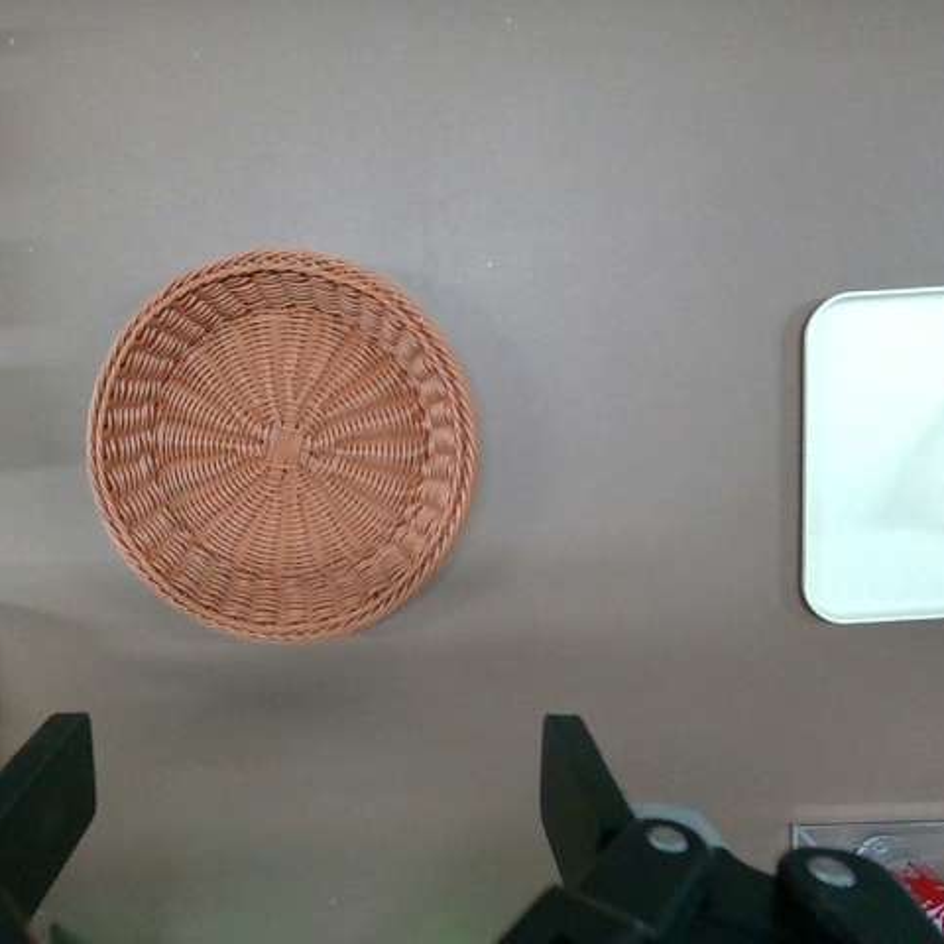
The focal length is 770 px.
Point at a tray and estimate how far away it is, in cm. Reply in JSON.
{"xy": [897, 453], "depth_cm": 60.5}
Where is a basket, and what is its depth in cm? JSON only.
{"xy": [284, 445], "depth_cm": 61.2}
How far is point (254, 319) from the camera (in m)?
0.596
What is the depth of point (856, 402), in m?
0.601
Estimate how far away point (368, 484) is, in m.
0.612
